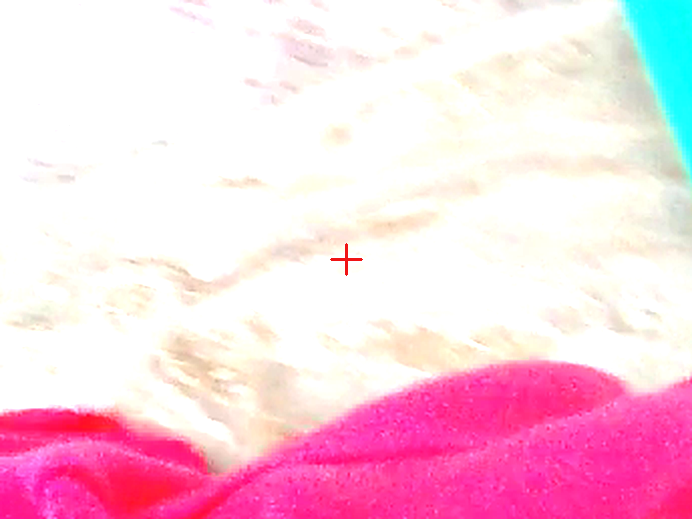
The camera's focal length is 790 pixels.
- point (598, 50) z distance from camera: 0.52 meters
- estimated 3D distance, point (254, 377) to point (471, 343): 0.15 meters
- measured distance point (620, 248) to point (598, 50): 0.14 meters
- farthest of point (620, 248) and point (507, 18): point (507, 18)
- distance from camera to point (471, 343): 0.47 meters
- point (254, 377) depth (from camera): 0.52 meters
